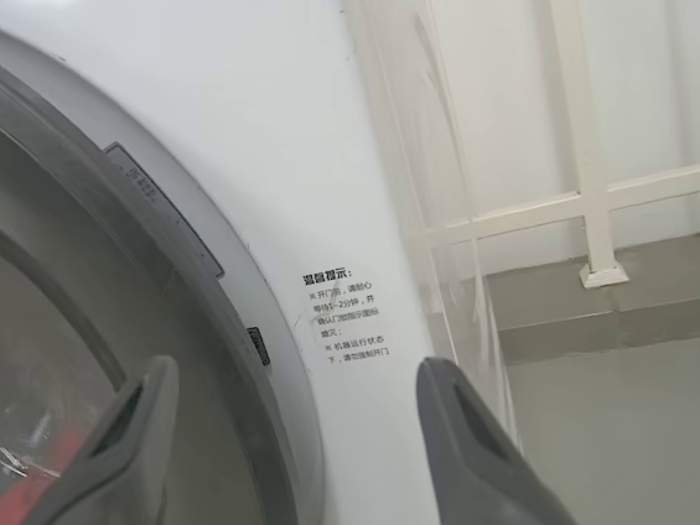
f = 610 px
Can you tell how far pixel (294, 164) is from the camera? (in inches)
I'd estimate 9.5 inches.
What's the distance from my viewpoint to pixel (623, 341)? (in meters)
That's 0.968 meters.
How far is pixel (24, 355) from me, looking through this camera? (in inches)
Close to 15.0 inches.
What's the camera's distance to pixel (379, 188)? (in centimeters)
Its depth is about 24.1 centimeters.
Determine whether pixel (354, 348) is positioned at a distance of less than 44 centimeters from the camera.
Yes
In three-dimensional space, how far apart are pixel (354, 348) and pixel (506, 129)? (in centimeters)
82.4 centimeters
